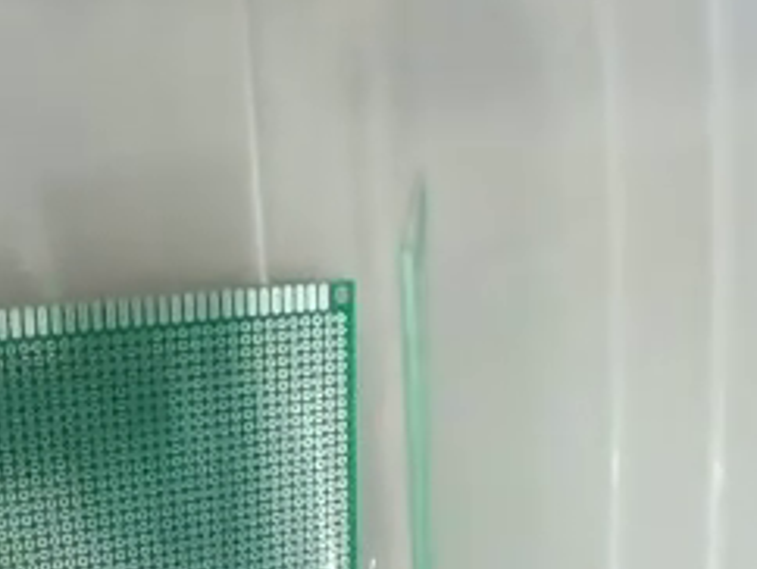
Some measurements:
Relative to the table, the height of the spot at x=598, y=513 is 0.0 centimeters.
